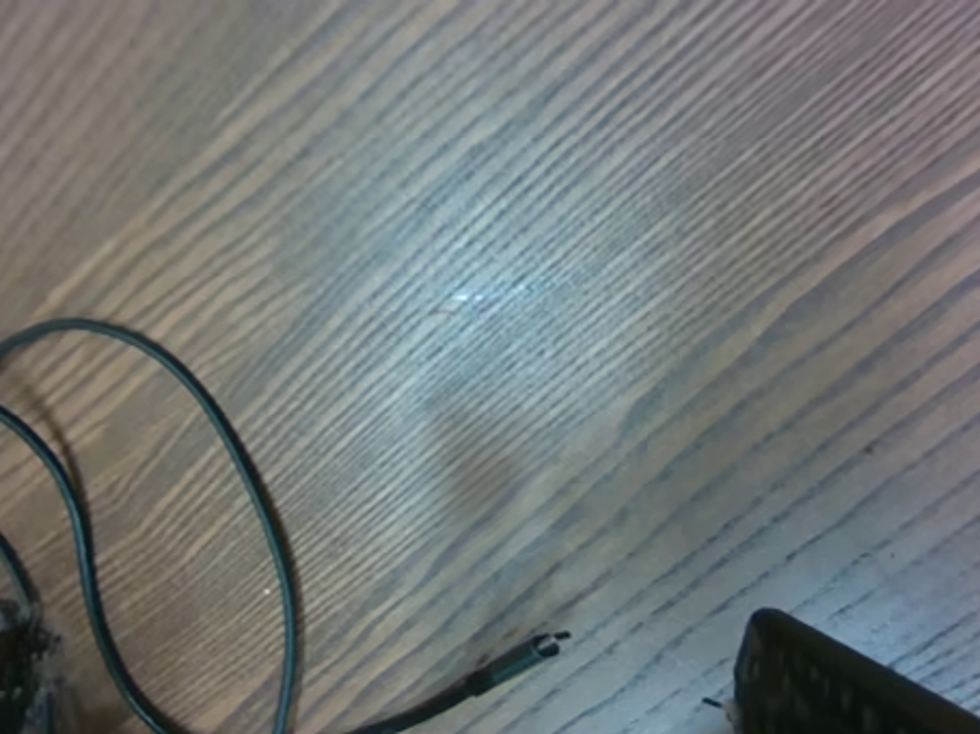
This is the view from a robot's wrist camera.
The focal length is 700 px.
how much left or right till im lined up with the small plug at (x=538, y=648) Should be 45 mm to the right.
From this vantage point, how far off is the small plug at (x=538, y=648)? The camera is 228 mm from the small plug at (x=538, y=648).
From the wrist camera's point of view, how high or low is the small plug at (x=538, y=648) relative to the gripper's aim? The small plug at (x=538, y=648) is 102 mm down.
